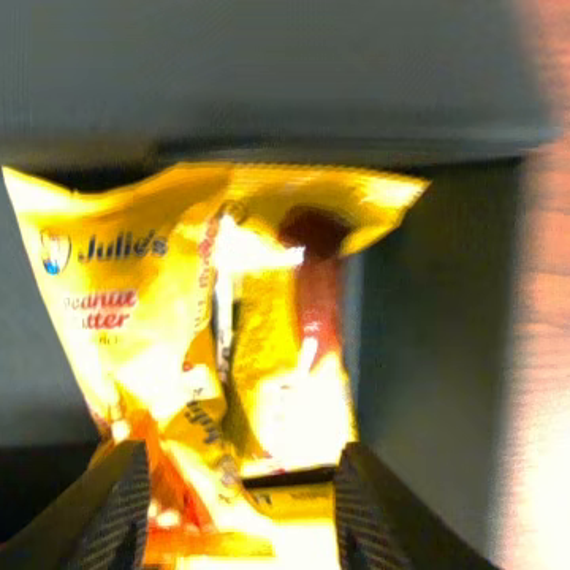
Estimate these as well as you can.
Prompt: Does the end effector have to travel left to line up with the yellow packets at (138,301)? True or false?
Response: True

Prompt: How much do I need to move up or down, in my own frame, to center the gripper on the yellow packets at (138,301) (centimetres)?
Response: I'd say 1.2 cm up.

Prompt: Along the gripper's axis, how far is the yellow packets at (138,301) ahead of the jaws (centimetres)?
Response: Estimated 4.3 cm.

